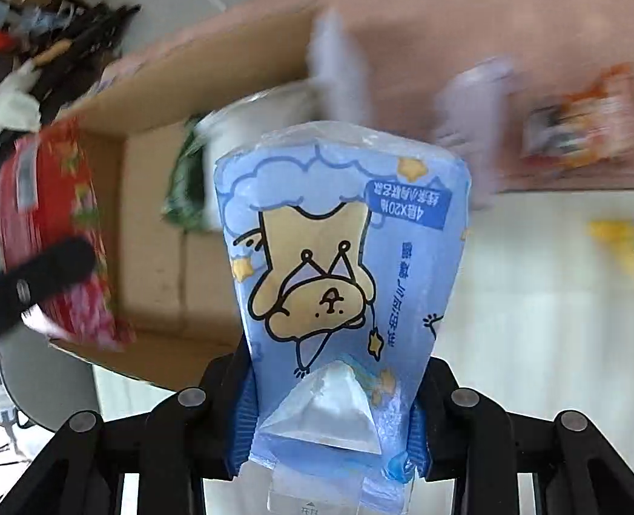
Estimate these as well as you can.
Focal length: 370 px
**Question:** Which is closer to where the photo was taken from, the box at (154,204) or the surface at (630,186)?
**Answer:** surface at (630,186)

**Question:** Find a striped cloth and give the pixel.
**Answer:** not visible

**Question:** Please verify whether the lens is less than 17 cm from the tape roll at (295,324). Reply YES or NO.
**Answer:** no tape roll in this image

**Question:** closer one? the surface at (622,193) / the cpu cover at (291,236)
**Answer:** not in the image

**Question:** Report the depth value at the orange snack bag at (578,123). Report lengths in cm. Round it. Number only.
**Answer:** 20

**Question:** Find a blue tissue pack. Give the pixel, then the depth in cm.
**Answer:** (336,256), 8 cm

